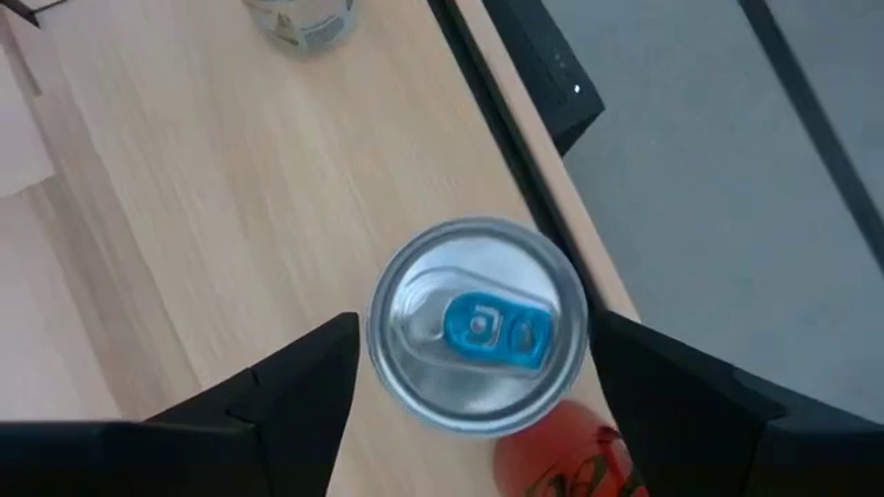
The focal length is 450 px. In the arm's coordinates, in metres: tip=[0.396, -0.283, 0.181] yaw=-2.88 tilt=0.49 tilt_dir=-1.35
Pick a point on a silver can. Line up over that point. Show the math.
Silver can: pixel (477, 329)
Spot straight below the gripper: (482, 327)
Gap right in the picture ≈ -0.002 m
Gap up in the picture ≈ 0.000 m
Picture right, in the arm's axes = (cos(yaw), sin(yaw)) = (cos(-2.88), sin(-2.88)) = (-0.966, -0.259)
Picture up, in the arm's axes = (-sin(yaw), cos(yaw)) = (0.259, -0.966)
Move = gap right × picture right + gap up × picture up = -0.002 × (-0.966, -0.259) + 0.000 × (0.259, -0.966) = (0.002, 0.001) m
Target = tip + move = (0.396, -0.283) + (0.002, 0.001) = (0.398, -0.282) m
Length of the move = √(0.002² + 0.001²) = 0.002 m
Already lined up (within 0.02 m)? 0.002 < 0.02, so yes
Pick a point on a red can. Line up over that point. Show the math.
Red can: pixel (560, 460)
Spot straight below the gripper: (482, 327)
Gap right in the picture ≈ 0.036 m
Gap up in the picture ≈ -0.052 m
Picture right, in the arm's axes = (cos(yaw), sin(yaw)) = (cos(-2.88), sin(-2.88)) = (-0.966, -0.259)
Picture up, in the arm's axes = (-sin(yaw), cos(yaw)) = (0.259, -0.966)
Move = gap right × picture right + gap up × picture up = 0.036 × (-0.966, -0.259) + (-0.052) × (0.259, -0.966) = (-0.048, 0.041) m
Target = tip + move = (0.396, -0.283) + (-0.048, 0.041) = (0.348, -0.242) m
Length of the move = √((-0.048)² + 0.041²) = 0.063 m
Already lined up (within 0.02 m)? 0.063 ≥ 0.02, so no
